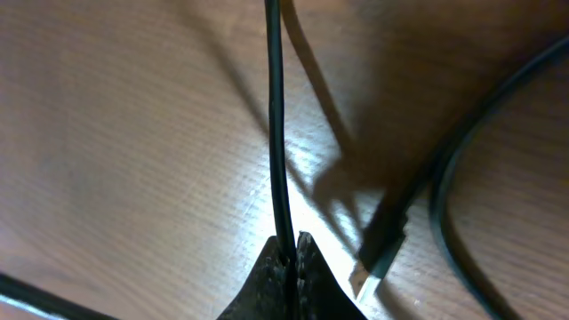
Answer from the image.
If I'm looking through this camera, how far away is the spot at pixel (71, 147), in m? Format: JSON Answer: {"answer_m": 0.153}
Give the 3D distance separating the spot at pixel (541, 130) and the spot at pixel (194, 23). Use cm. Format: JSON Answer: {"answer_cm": 12.0}
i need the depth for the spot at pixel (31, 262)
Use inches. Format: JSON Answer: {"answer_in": 7.9}
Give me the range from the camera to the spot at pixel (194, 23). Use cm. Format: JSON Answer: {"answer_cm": 11.0}
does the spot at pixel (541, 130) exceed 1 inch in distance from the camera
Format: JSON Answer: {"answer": true}
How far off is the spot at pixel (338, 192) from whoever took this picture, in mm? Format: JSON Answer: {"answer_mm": 109}
